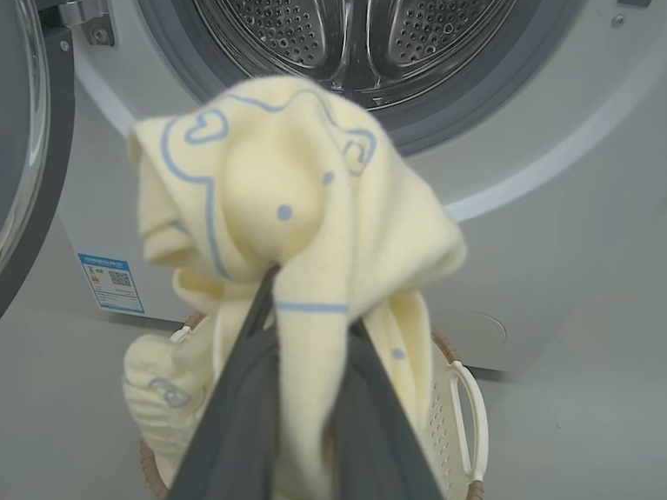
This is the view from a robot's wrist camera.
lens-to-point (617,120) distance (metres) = 0.324
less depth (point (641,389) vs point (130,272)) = point (130,272)
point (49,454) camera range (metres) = 0.463
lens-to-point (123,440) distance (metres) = 0.483
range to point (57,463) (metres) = 0.458
